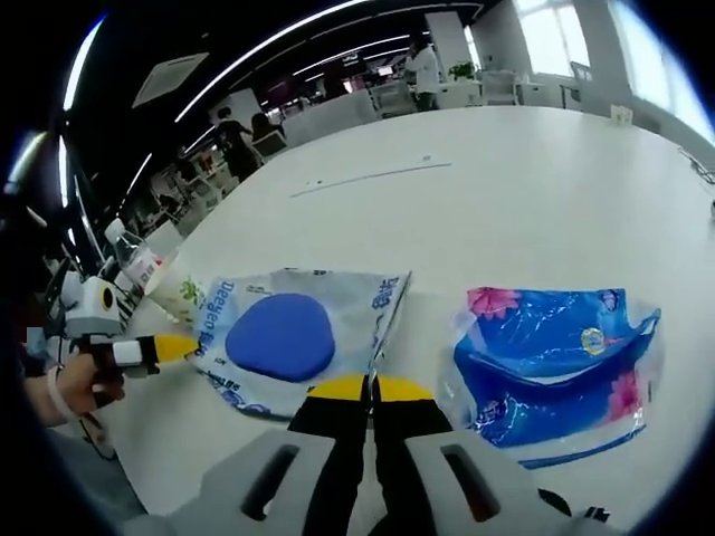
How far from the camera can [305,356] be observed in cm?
14.9

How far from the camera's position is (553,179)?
219 millimetres

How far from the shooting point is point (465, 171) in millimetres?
287

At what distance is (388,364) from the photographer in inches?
5.57

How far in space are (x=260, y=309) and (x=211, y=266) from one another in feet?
0.735

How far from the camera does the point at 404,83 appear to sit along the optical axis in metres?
2.141

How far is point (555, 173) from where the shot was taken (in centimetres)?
22.5

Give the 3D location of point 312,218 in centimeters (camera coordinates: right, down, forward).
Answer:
(-7.9, -7.5, 31.8)

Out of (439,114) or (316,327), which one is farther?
(439,114)

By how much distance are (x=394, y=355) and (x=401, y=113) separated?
307.8cm

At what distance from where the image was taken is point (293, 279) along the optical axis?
0.207 m

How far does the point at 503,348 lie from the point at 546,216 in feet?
0.522

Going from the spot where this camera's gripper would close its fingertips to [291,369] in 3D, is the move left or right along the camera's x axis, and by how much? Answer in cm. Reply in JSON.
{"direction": "left", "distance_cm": 6.5}

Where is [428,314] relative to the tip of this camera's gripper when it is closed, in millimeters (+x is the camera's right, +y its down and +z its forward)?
(30, -26, 29)

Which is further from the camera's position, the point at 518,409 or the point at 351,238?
the point at 351,238

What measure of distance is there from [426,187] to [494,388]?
25.3 centimetres

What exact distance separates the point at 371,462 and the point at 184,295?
0.806ft

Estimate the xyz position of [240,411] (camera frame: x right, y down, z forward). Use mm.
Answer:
(-99, 109, 140)

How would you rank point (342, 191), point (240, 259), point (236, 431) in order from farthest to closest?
point (342, 191), point (240, 259), point (236, 431)

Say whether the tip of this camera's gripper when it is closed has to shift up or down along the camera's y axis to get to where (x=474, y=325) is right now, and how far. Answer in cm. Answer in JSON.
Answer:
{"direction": "up", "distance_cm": 2.5}

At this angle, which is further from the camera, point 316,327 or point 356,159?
point 356,159

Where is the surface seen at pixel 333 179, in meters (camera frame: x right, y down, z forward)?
(-0.065, -0.171, 0.409)

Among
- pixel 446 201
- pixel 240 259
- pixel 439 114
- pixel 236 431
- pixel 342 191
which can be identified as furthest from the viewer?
pixel 439 114

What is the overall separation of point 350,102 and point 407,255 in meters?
0.995

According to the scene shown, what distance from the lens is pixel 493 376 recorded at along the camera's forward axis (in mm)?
89

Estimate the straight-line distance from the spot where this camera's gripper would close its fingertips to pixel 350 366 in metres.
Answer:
0.028

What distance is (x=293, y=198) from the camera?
1.337 feet
